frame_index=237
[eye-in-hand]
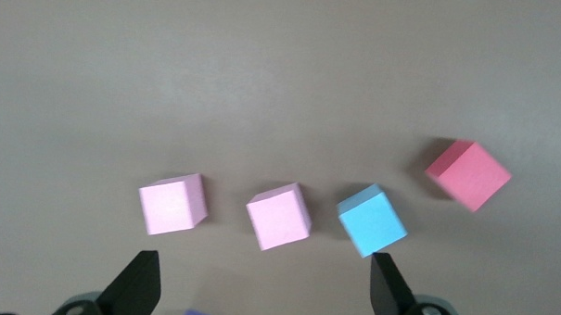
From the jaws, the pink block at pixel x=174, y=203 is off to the left as seen in the photo.
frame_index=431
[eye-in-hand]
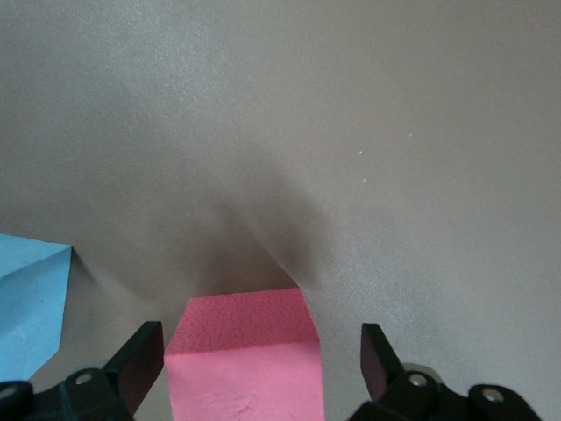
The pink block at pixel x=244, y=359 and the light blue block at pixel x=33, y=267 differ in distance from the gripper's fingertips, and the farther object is the light blue block.
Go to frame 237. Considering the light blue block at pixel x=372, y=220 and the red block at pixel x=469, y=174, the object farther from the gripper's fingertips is the red block.
